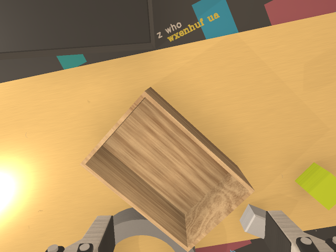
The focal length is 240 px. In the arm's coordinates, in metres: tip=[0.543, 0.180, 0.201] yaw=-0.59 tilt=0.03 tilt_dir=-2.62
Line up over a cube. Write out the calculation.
Cube: pixel (319, 185)
Where the gripper would land: (182, 165)
Gap right in the image ≈ 0.124 m
Gap up in the image ≈ -0.013 m
Image right, in the arm's axes = (cos(yaw), sin(yaw)) = (cos(-0.59), sin(-0.59)) = (0.831, -0.556)
Image up, in the arm's axes = (-sin(yaw), cos(yaw)) = (0.556, 0.831)
Move = gap right × image right + gap up × image up = 0.124 × (0.831, -0.556) + (-0.013) × (0.556, 0.831) = (0.096, -0.080) m
New position = tip + move = (0.543, 0.180) + (0.096, -0.080) = (0.639, 0.100) m
Distance to move = √(0.096² + (-0.080)²) = 0.125 m
Already lined up (within 0.02 m)? 0.125 ≥ 0.02, so no
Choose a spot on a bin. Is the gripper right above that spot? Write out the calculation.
Bin: pixel (168, 170)
Where the gripper would land: (182, 165)
Gap right in the image ≈ -0.016 m
Gap up in the image ≈ -0.006 m
Image right, in the arm's axes = (cos(yaw), sin(yaw)) = (cos(-0.59), sin(-0.59)) = (0.831, -0.556)
Image up, in the arm's axes = (-sin(yaw), cos(yaw)) = (0.556, 0.831)
Move = gap right × image right + gap up × image up = -0.016 × (0.831, -0.556) + (-0.006) × (0.556, 0.831) = (-0.017, 0.004) m
New position = tip + move = (0.543, 0.180) + (-0.017, 0.004) = (0.526, 0.184) m
Distance to move = √((-0.017)² + 0.004²) = 0.017 m
Lined up (within 0.02 m)? 0.017 < 0.02, so yes
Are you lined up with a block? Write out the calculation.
Block: pixel (254, 221)
Where the gripper would land: (182, 165)
Gap right in the image ≈ 0.069 m
Gap up in the image ≈ -0.053 m
Image right, in the arm's axes = (cos(yaw), sin(yaw)) = (cos(-0.59), sin(-0.59)) = (0.831, -0.556)
Image up, in the arm's axes = (-sin(yaw), cos(yaw)) = (0.556, 0.831)
Move = gap right × image right + gap up × image up = 0.069 × (0.831, -0.556) + (-0.053) × (0.556, 0.831) = (0.028, -0.082) m
New position = tip + move = (0.543, 0.180) + (0.028, -0.082) = (0.571, 0.098) m
Distance to move = √(0.028² + (-0.082)²) = 0.087 m
Lined up (within 0.02 m)? 0.087 ≥ 0.02, so no
